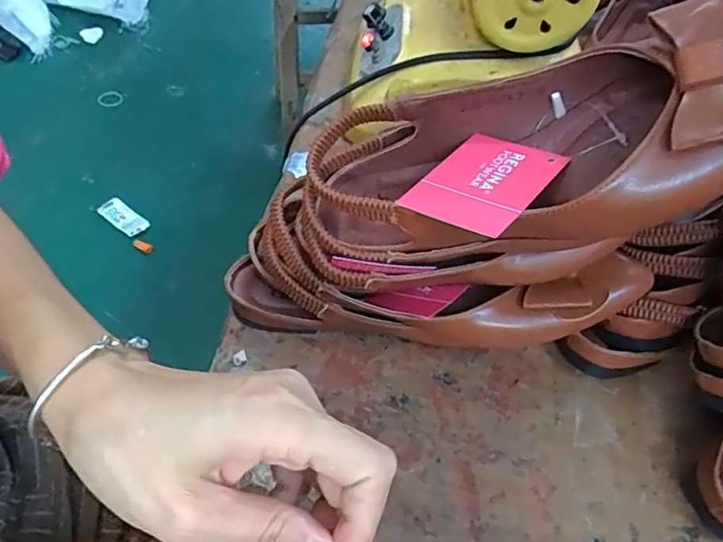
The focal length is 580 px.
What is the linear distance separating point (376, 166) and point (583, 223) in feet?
0.43

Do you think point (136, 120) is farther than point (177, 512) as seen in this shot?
Yes

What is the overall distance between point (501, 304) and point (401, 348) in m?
0.09

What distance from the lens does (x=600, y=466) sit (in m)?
0.37

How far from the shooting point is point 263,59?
1.76 meters

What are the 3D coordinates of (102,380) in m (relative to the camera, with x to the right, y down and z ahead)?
(-0.096, 0.041, 0.216)

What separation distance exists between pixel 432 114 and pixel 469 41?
0.21 m

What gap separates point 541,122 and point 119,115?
5.074 ft

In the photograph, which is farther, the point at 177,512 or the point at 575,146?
the point at 575,146

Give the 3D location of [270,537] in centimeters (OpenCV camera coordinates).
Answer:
(-3.1, 9.2, 20.0)

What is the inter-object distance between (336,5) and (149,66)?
0.68 meters

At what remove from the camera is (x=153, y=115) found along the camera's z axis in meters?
1.59

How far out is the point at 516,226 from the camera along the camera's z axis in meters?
0.27

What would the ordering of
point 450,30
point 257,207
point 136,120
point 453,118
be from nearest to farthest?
point 453,118, point 450,30, point 257,207, point 136,120

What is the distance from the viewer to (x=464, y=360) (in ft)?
1.33

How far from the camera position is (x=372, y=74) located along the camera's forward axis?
508mm

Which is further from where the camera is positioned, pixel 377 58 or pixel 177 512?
pixel 377 58

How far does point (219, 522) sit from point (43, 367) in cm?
9.2

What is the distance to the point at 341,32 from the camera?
25.11 inches

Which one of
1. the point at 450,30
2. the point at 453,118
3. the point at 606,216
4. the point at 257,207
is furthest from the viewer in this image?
the point at 257,207

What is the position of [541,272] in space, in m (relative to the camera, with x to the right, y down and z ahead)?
(0.107, 0.001, 0.344)

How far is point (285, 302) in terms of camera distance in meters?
0.41

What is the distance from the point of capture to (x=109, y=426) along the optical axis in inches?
7.87
